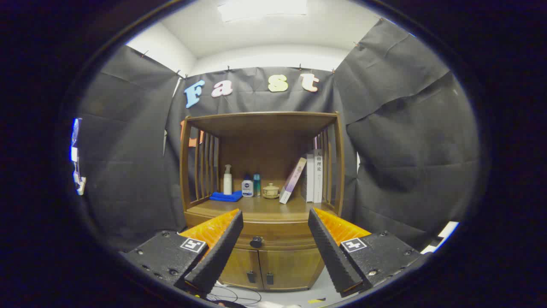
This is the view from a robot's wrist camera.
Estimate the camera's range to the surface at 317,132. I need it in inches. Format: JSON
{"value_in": 25.0}

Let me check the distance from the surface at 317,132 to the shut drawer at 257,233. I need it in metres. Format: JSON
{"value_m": 0.557}

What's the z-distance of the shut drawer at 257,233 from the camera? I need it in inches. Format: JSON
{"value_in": 14.6}

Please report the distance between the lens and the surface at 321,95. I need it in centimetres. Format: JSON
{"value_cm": 117.0}

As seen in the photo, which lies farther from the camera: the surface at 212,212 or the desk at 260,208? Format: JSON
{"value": "desk at 260,208"}

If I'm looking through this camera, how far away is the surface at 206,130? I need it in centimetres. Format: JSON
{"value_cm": 54.7}

